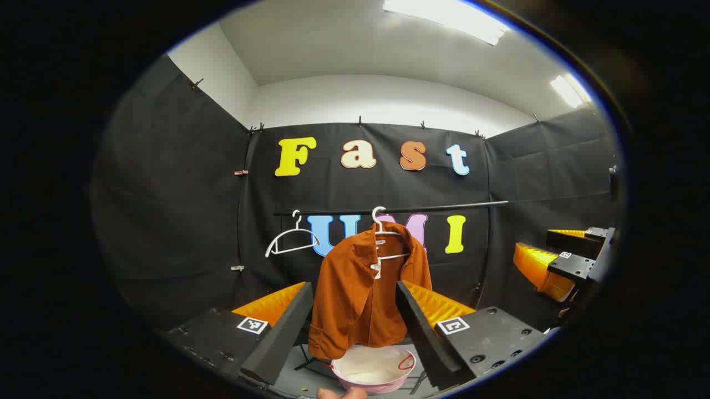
Query: How far apart, point to point, are pixel (223, 264) and the rust-orange corduroy shirt located at (363, 288), in millimetres? Answer in JSON.
Result: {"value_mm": 913}
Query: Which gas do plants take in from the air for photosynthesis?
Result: Carbon dioxide
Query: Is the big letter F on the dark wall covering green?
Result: No, the letter F is yellow.
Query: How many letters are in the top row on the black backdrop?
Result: There are four letters in the top row.
Query: Pixel (447, 95) nearer to the lens than pixel (421, 141)? Answer in JSON.
Result: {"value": false}
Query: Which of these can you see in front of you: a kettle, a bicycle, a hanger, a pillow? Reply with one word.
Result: Hanger
Query: is the rust-orange corduroy shirt located at (363, 288) closer than 290 millimeters to the camera
Answer in JSON.
Result: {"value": false}
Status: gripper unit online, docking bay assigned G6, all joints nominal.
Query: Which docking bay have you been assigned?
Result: Bay G6
